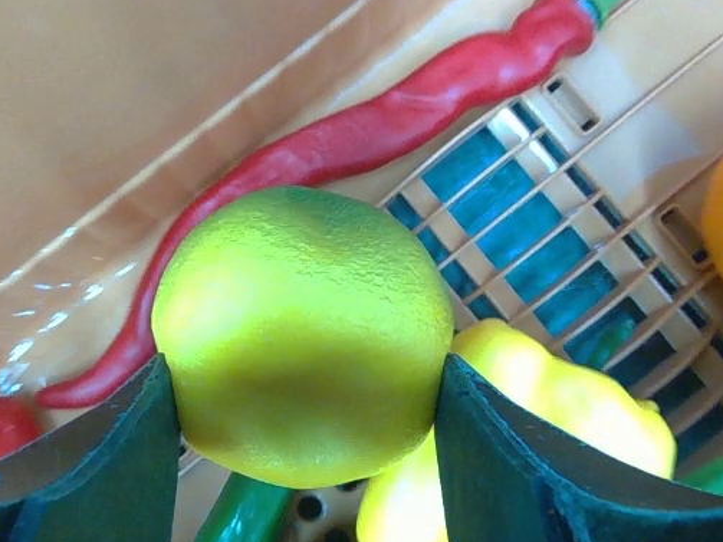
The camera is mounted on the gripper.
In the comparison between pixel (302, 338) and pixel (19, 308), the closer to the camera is pixel (302, 338).
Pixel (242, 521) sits 194mm from the camera.
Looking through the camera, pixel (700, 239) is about 226mm away.
